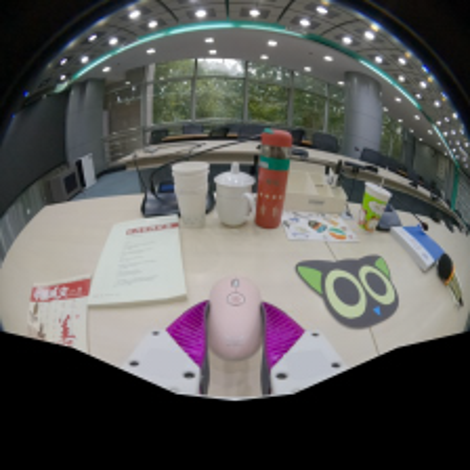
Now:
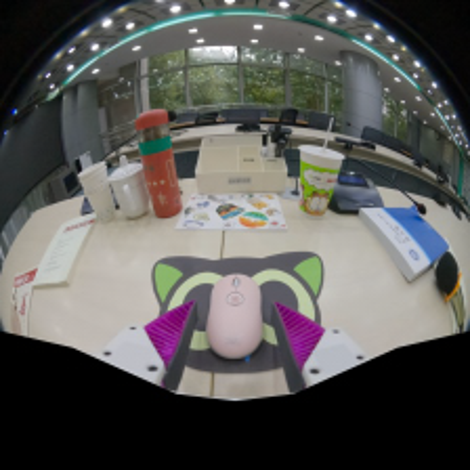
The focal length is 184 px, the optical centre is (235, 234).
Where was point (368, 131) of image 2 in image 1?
[367, 152]
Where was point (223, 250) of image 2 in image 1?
[335, 255]
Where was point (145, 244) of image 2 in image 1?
[270, 251]
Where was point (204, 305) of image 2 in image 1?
[347, 290]
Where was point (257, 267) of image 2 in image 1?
[358, 265]
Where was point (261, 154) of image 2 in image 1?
[327, 182]
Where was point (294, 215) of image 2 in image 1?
[358, 231]
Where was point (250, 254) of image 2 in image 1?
[351, 257]
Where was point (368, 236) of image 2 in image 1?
[398, 245]
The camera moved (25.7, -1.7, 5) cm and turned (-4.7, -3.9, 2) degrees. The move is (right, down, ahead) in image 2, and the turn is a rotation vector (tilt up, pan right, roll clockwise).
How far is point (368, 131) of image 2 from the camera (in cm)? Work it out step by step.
Same point in image 1: (367, 152)
Lens distortion: too large to triangulate
Estimated depth ≈ 219.3 cm
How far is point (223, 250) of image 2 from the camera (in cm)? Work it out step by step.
Same point in image 1: (335, 255)
Lens distortion: too large to triangulate
Estimated depth ≈ 29.0 cm
